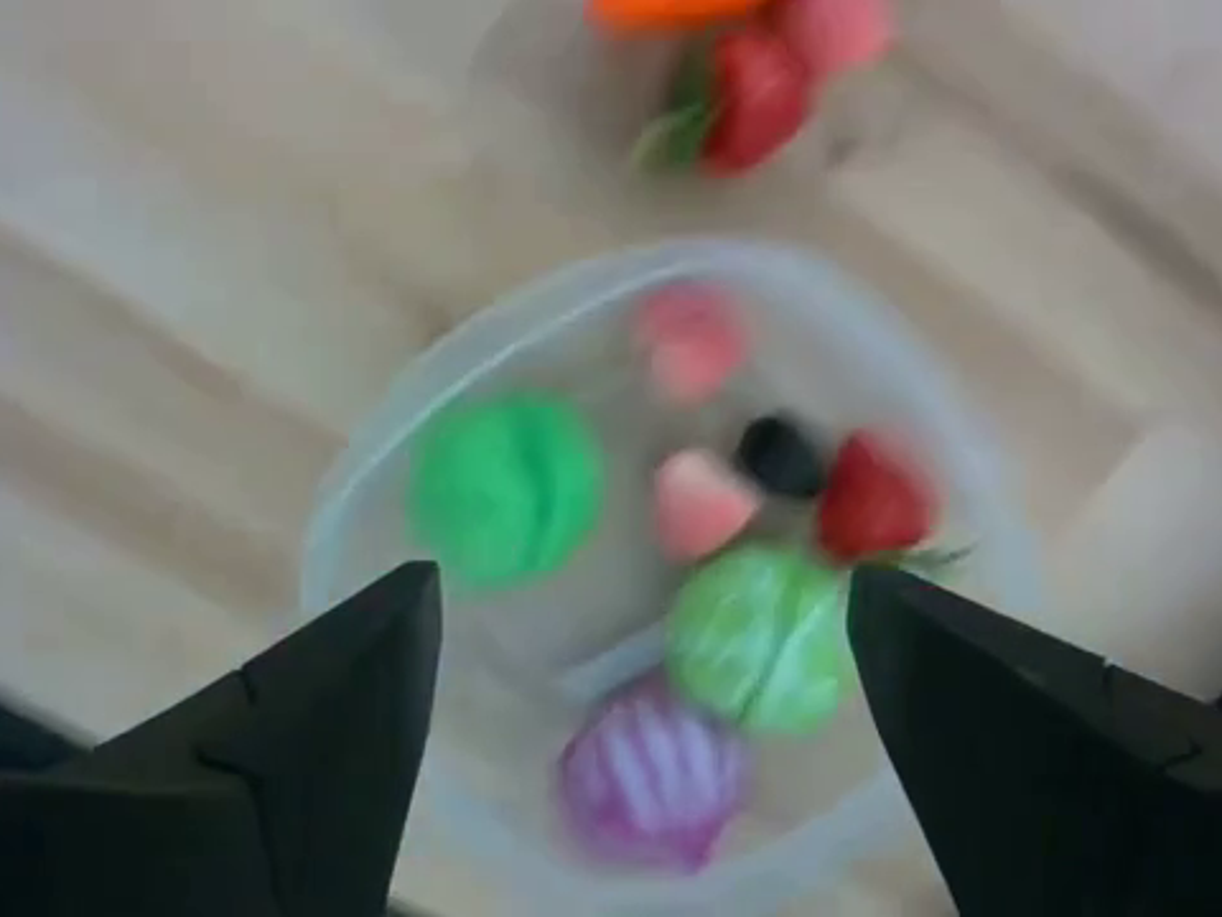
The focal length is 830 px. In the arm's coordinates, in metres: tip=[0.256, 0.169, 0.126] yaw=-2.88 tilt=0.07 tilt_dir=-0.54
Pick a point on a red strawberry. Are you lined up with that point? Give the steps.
Red strawberry: pixel (742, 103)
Spot straight below the gripper: (655, 384)
Offset right in the image ≈ 0.018 m
Offset up in the image ≈ 0.072 m
Image right, in the arm's axes = (cos(yaw), sin(yaw)) = (cos(-2.88), sin(-2.88)) = (-0.966, -0.259)
Image up, in the arm's axes = (-sin(yaw), cos(yaw)) = (0.259, -0.966)
Move = offset right × image right + offset up × image up = 0.018 × (-0.966, -0.259) + 0.072 × (0.259, -0.966) = (0.001, -0.074) m
Goal = tip + move = (0.256, 0.169) + (0.001, -0.074) = (0.257, 0.095) m
Length of the move = √(0.001² + (-0.074)²) = 0.074 m
Lined up (within 0.02 m)? 0.074 ≥ 0.02, so no
